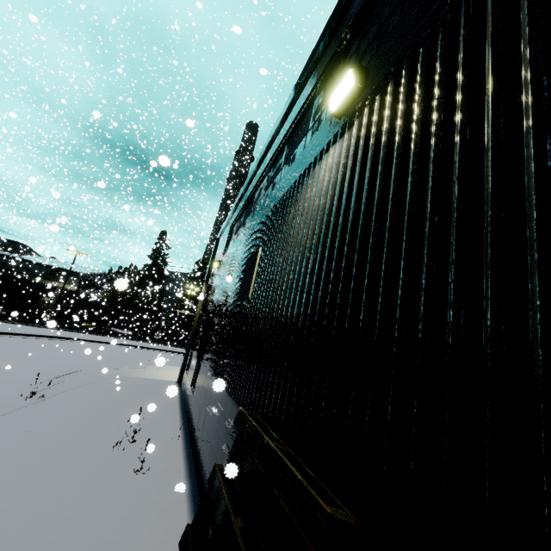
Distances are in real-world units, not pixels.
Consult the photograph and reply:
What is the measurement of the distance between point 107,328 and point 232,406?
152 feet

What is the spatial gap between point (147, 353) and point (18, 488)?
77.9ft

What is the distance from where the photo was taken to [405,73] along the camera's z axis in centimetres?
223

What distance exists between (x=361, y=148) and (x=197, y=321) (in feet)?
42.5

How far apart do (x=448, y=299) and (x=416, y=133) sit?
4.07ft

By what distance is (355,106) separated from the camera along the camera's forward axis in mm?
2982

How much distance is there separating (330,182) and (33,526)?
539 cm

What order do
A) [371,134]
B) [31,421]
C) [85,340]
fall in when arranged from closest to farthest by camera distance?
1. [371,134]
2. [31,421]
3. [85,340]

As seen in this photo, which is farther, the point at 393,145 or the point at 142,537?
the point at 142,537

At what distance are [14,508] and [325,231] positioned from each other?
5255 millimetres

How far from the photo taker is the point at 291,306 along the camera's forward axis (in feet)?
10.3

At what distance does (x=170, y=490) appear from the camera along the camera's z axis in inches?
182

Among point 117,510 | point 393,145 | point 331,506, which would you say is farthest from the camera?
point 117,510

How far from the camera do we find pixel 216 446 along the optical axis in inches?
176

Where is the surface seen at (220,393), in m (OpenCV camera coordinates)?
(-1.03, 2.22, 5.20)

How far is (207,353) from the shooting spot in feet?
26.4

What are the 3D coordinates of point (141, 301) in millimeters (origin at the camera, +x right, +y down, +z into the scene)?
(-24039, 4715, 49469)

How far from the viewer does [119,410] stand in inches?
316

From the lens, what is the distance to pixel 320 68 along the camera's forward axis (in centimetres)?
480

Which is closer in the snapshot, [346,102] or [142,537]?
[346,102]

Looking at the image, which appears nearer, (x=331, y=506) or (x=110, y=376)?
(x=331, y=506)

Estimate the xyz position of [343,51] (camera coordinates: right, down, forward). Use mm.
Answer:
(1043, -3460, 4250)

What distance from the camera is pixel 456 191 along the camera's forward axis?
145cm
